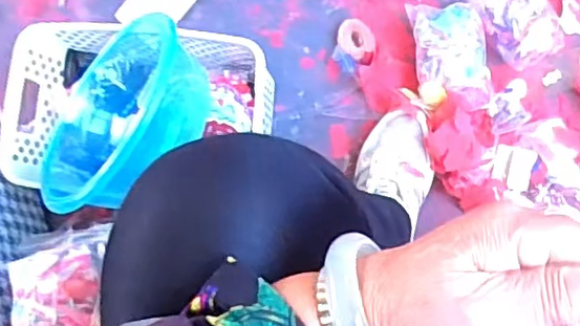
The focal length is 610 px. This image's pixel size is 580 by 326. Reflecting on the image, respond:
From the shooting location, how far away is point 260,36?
2.766 feet

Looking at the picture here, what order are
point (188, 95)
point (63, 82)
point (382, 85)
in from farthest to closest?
point (63, 82) → point (382, 85) → point (188, 95)

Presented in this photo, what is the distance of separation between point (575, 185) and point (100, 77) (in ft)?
1.886

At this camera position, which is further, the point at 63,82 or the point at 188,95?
the point at 63,82

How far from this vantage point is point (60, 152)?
0.807 metres

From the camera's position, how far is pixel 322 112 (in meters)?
0.791

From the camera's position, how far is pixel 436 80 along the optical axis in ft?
2.332

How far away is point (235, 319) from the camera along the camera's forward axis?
25.6 cm

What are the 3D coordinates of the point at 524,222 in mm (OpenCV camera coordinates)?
(87, 22, 213)

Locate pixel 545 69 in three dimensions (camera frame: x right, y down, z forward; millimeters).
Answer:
(315, -118, 717)

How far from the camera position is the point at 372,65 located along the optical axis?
756 mm

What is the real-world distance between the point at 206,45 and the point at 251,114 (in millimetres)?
96

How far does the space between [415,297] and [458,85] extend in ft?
1.719

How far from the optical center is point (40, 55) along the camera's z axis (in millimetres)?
831

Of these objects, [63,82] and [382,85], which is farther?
[63,82]

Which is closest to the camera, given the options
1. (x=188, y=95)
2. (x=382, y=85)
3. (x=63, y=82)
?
(x=188, y=95)

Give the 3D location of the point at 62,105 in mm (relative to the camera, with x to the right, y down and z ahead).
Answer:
(-269, -68, 859)

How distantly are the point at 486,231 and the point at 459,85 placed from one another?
51.3 cm

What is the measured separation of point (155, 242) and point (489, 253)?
0.568 feet

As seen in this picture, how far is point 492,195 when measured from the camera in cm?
68.3

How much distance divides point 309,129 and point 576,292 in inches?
24.47

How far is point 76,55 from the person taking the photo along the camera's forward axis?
2.799 ft
